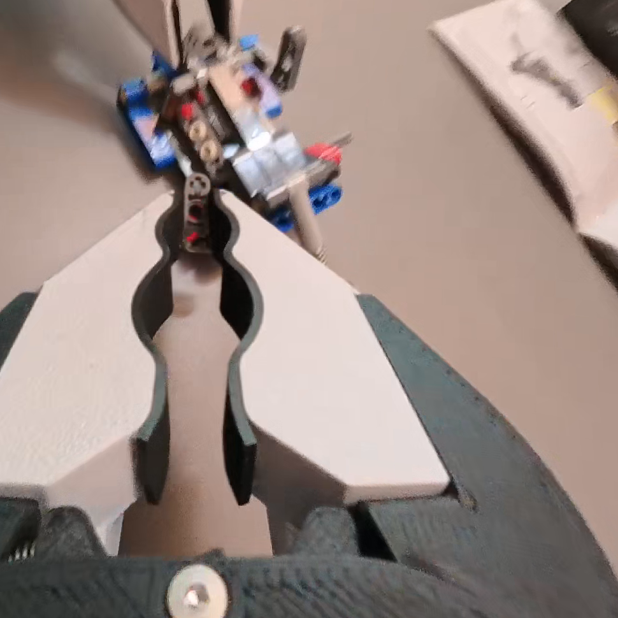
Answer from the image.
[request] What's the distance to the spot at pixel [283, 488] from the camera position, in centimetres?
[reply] 7.4
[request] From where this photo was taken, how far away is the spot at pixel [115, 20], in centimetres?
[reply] 18.6
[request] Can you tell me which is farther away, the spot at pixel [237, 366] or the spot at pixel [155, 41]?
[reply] spot at pixel [155, 41]
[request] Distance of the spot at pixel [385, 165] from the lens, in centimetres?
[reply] 24.4
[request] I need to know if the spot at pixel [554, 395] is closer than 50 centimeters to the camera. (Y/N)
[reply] Y.
